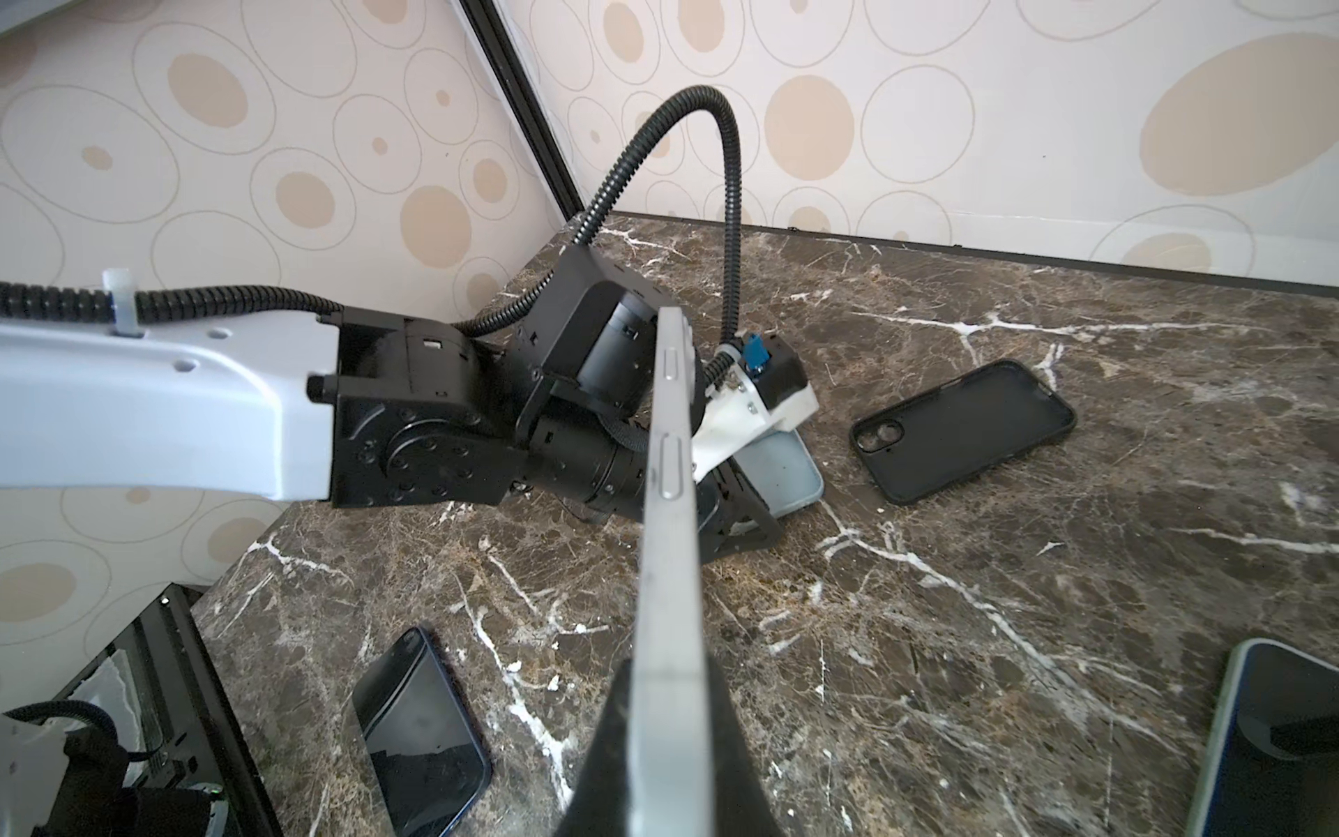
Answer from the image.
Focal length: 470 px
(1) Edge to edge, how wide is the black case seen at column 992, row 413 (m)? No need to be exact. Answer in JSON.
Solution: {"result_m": 0.07}
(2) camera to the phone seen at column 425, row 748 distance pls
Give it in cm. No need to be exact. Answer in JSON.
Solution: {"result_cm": 35}
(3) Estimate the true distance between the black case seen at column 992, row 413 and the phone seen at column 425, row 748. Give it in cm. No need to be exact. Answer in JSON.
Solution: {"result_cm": 49}
